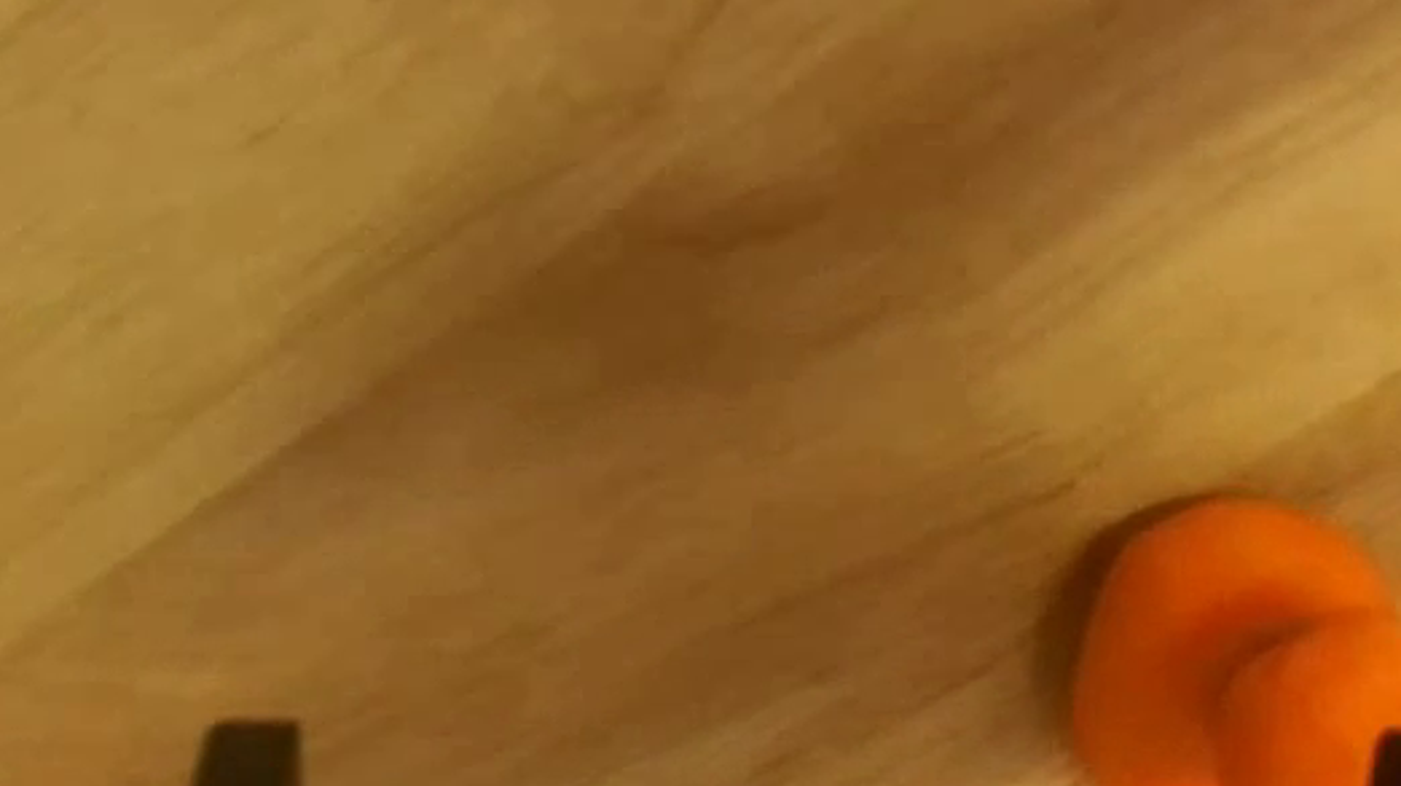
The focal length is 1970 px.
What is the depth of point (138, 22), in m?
0.241
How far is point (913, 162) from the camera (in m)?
0.244
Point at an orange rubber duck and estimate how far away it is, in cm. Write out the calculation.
Pixel: (1257, 650)
Endpoints: (1092, 782), (1396, 605)
Apparent size = sqrt((1396 - 1092)^2 + (782 - 605)^2) = 352 px
Real size: about 4.4 cm
Distance = focal length * real size / apparent size = 1970 * 4.4 / 352 = 24.6 cm
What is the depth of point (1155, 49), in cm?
23.8
